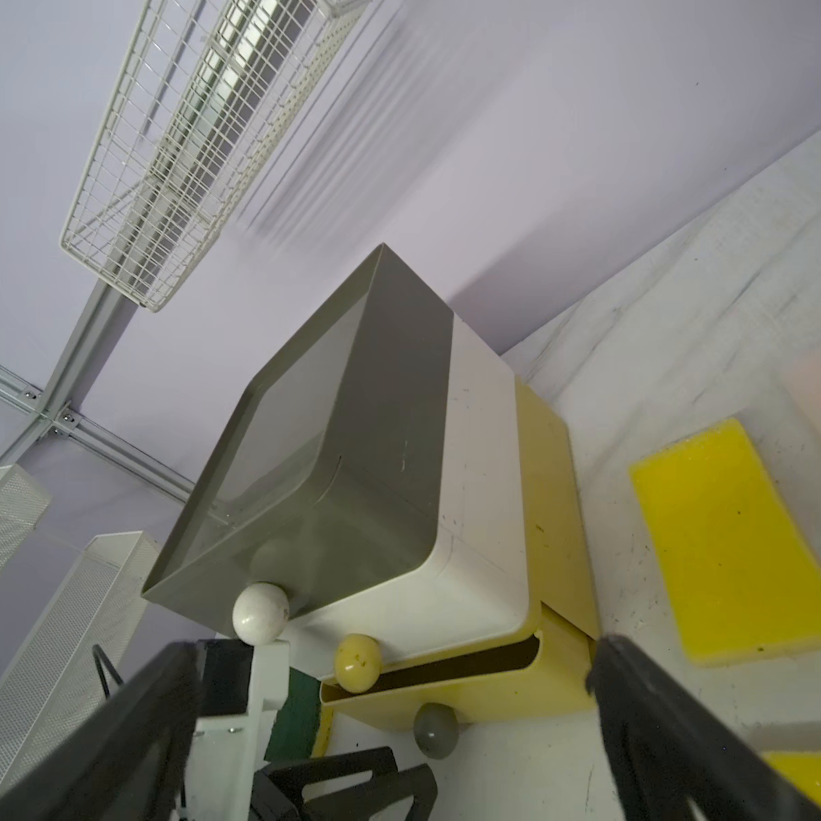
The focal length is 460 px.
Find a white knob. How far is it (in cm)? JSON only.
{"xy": [259, 605], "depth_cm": 22.8}
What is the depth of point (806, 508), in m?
0.244
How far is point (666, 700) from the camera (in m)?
0.073
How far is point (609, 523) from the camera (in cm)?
32.2
